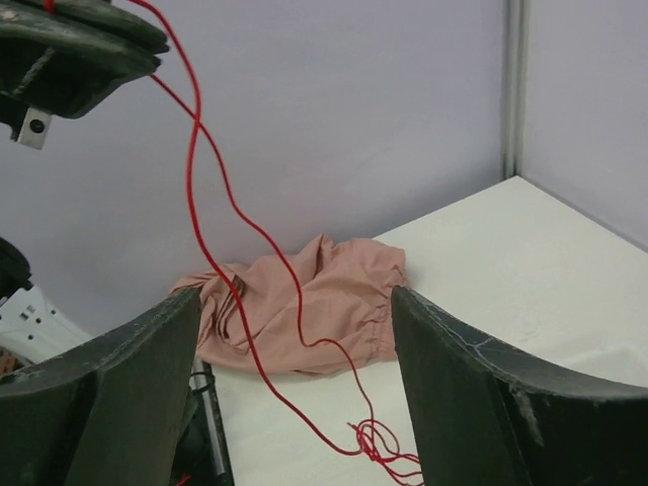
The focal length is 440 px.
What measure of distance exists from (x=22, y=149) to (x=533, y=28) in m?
0.839

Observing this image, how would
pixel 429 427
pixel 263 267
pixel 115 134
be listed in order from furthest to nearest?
1. pixel 263 267
2. pixel 115 134
3. pixel 429 427

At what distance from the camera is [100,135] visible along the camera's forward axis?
2.093ft

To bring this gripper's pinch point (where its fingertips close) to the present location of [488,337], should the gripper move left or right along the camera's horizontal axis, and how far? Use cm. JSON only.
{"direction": "right", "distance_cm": 4.8}

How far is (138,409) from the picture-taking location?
89 millimetres

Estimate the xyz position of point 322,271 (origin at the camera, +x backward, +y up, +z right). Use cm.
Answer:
(-74.7, -4.9, -0.4)

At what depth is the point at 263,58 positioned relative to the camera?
666mm

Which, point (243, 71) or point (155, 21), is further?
point (243, 71)

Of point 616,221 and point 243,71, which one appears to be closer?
point 243,71

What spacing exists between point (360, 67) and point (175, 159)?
34.2 centimetres

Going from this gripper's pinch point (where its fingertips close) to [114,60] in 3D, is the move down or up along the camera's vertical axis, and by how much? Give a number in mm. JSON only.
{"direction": "up", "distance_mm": 76}

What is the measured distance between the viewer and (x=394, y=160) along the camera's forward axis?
85.3 centimetres

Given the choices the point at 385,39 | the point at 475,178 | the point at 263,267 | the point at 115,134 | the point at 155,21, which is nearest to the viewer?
the point at 155,21

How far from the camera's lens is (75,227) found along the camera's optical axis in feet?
2.283

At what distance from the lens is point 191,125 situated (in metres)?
0.684

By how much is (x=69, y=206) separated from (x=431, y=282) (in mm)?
612

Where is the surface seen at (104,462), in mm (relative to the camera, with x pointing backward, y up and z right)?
(-74, -39, -39)

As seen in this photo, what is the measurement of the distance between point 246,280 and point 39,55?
25.87 inches

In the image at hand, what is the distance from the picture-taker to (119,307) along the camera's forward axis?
809 millimetres

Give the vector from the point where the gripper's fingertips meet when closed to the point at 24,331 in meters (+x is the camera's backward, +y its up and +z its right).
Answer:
(-0.285, -0.075, -0.301)

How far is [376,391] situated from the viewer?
628 millimetres

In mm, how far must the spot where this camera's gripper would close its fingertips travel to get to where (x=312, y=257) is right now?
643

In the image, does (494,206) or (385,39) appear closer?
(385,39)

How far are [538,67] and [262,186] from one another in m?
0.527

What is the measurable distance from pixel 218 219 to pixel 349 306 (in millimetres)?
288

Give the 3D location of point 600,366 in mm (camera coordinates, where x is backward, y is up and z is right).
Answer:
(-513, -140, 314)

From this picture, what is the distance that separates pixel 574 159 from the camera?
795 mm
